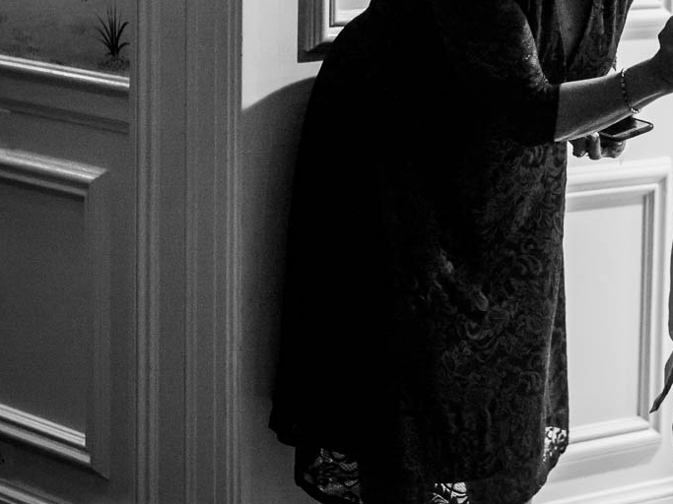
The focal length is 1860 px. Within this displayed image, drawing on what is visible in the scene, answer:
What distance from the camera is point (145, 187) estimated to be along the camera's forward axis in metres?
3.23

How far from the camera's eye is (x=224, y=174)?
3074 millimetres

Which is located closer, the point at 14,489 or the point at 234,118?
the point at 234,118

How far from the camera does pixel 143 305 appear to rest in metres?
3.28

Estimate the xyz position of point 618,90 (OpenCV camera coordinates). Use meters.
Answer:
(0.41, -0.24, 2.70)

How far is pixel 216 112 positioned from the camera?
307 cm

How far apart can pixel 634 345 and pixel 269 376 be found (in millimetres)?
842

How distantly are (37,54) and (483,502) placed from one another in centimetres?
121

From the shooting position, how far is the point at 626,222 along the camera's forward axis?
3573 millimetres

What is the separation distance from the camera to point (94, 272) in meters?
3.40

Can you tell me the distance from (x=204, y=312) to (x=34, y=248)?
21.4 inches

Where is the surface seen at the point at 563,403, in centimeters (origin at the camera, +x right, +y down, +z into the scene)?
(40, 26, 325)

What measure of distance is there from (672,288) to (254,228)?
0.75 meters

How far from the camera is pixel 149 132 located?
126 inches

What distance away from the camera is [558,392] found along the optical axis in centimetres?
322

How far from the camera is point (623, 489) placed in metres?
3.67

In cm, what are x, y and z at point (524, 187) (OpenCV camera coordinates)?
(30, -10, 297)

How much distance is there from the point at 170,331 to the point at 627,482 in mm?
1016

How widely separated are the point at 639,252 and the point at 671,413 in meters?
0.34
